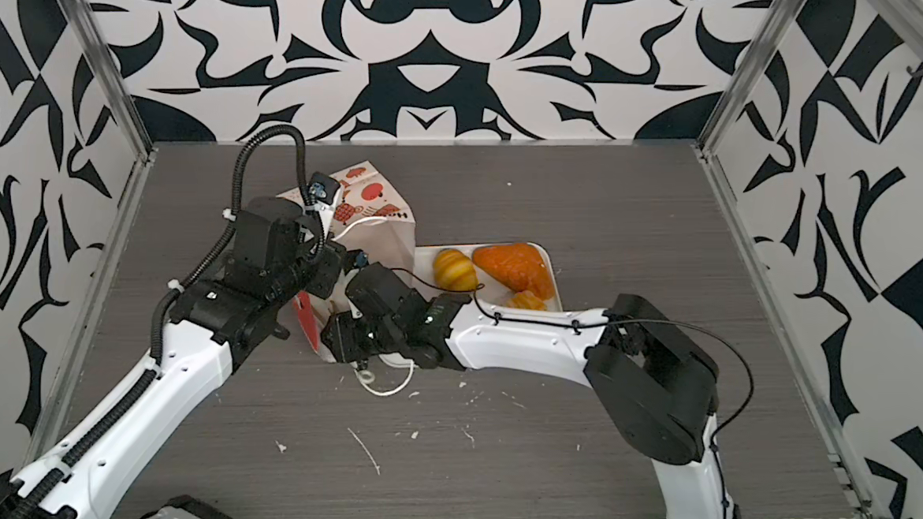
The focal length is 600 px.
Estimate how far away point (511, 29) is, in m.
1.08
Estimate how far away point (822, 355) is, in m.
0.95
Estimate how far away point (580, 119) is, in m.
1.23
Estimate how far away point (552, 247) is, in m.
1.06
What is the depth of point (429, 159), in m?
1.25
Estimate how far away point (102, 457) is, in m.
0.44
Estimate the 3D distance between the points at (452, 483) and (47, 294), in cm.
69.5
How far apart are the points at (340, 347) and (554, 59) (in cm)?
68.7
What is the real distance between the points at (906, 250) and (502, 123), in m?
0.69
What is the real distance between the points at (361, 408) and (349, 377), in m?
0.05
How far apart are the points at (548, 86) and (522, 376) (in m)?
0.57
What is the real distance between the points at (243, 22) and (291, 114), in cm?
21.8
